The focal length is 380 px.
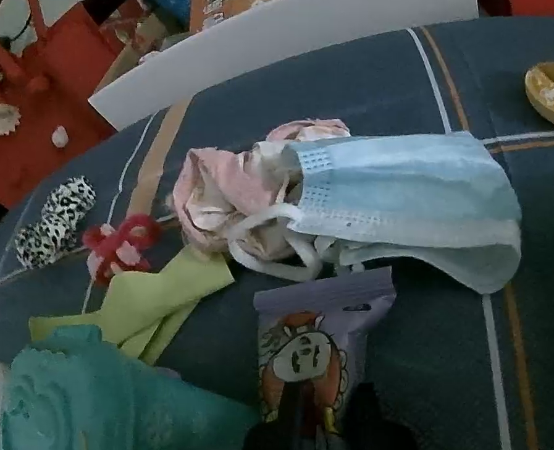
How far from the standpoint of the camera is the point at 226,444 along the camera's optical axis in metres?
0.107

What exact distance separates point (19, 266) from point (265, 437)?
13.68 inches

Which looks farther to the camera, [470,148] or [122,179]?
[122,179]

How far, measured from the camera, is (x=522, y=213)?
5.48 inches

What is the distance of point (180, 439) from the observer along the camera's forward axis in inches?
3.52

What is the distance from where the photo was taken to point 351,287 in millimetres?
131

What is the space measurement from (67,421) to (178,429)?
3.1cm

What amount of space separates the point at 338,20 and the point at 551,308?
0.956 ft

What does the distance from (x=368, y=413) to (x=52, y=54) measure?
0.460 meters

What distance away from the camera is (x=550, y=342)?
10.7 centimetres

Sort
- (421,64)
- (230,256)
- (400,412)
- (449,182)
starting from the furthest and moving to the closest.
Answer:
(421,64) → (230,256) → (449,182) → (400,412)

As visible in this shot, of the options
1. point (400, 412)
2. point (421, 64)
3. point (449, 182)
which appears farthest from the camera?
point (421, 64)

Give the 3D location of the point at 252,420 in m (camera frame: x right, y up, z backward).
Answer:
(-0.011, -0.071, -0.128)

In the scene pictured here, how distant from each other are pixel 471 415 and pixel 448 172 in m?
0.093

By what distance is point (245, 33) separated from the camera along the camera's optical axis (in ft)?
1.060

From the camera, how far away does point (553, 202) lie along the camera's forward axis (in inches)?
5.33

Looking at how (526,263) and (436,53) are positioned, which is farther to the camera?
(436,53)

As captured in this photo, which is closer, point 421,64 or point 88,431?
point 88,431

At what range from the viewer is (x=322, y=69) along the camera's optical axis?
0.267 m

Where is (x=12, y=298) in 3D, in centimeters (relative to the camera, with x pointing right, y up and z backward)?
(-25.5, -5.5, -29.4)

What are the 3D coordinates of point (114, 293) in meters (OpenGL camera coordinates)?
(-0.086, -0.033, -0.185)

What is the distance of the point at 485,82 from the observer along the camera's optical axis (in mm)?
194

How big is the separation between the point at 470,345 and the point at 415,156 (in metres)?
0.076
